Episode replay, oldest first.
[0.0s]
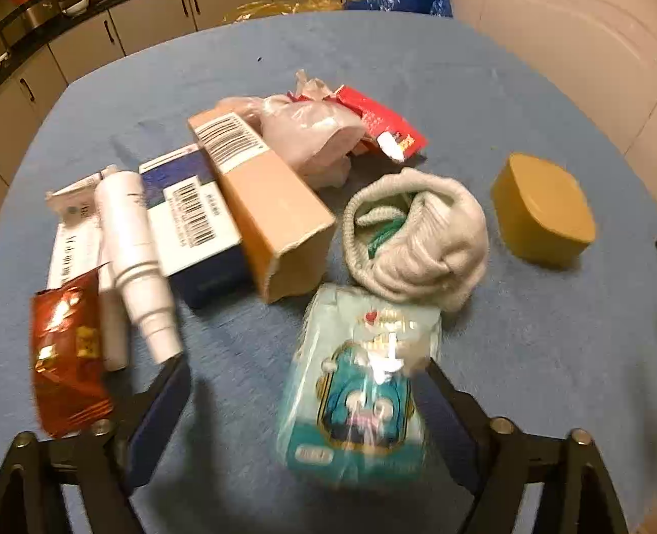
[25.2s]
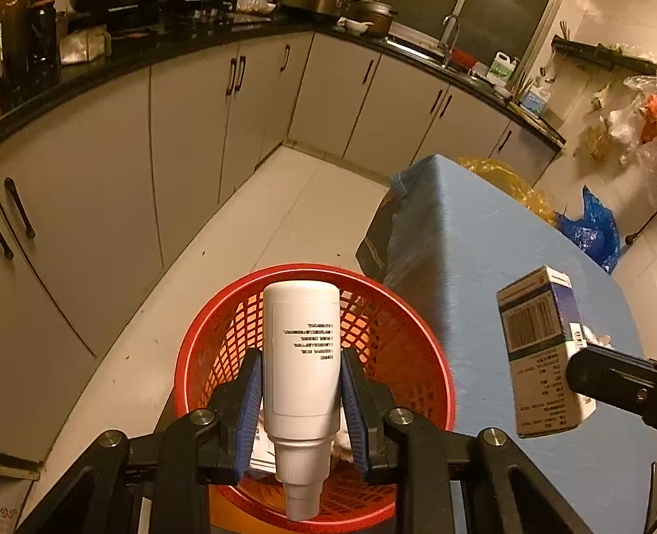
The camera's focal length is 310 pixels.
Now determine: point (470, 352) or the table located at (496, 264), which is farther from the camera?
table located at (496, 264)
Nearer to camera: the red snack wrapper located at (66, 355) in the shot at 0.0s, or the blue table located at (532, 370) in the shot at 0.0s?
red snack wrapper
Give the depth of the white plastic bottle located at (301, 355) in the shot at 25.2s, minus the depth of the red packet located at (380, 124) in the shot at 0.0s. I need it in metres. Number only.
-0.086
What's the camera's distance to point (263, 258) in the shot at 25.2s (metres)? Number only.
1.207
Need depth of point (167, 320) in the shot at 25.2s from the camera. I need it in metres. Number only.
0.916
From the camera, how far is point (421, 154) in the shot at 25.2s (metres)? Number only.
1.608
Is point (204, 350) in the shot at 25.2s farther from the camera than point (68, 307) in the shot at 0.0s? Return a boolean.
True
